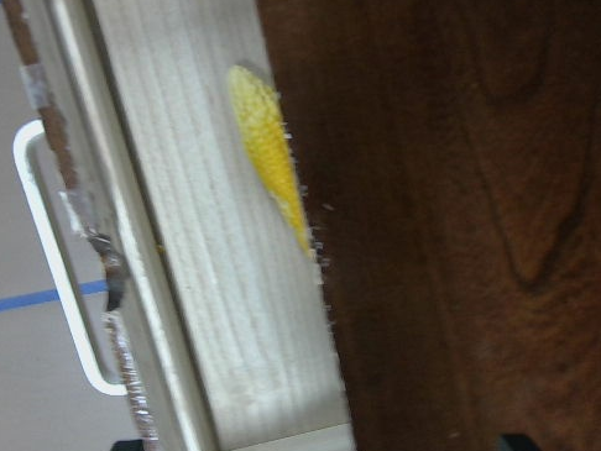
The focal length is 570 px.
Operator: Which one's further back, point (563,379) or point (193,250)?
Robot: It's point (193,250).
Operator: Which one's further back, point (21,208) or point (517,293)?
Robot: It's point (21,208).
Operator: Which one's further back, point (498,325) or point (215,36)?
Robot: It's point (215,36).
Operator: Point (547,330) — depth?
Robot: 11.4 inches or so.
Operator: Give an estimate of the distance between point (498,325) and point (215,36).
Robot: Looks like 8.7 inches.
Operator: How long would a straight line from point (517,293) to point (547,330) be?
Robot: ~1.0 inches
